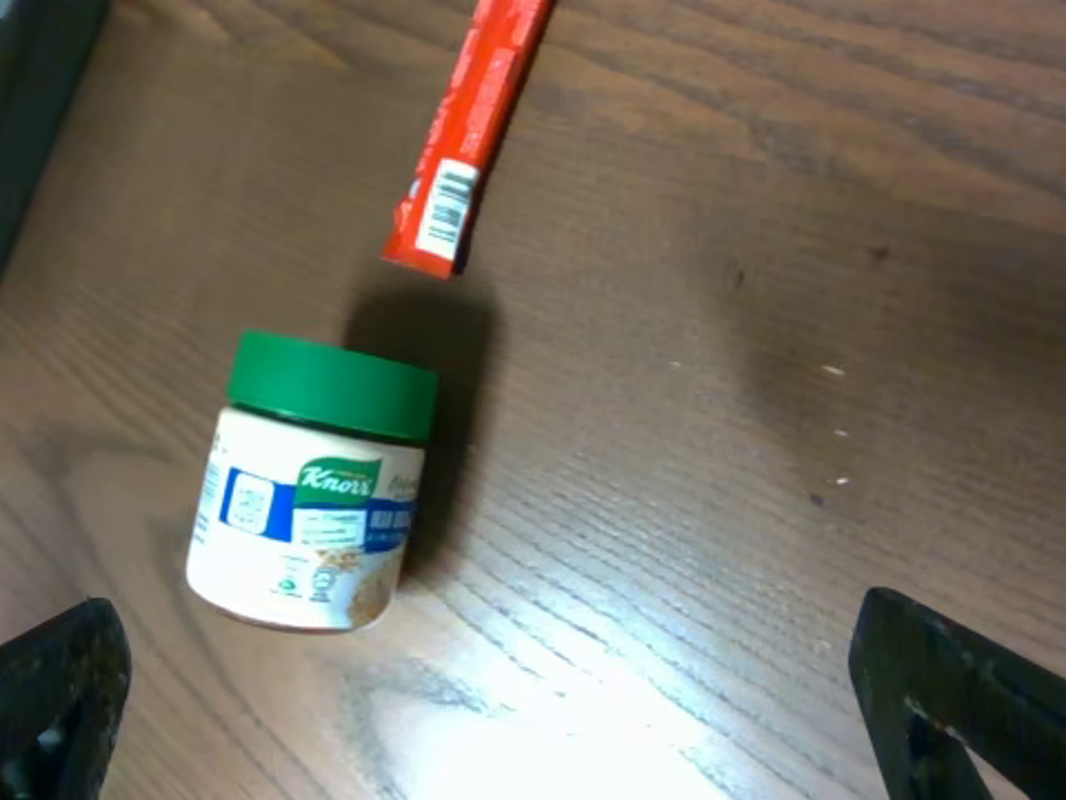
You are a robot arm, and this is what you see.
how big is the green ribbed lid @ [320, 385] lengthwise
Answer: 61 mm.
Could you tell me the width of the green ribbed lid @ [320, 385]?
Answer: 22 mm.
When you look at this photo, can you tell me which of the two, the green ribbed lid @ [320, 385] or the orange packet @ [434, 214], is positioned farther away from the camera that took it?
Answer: The orange packet.
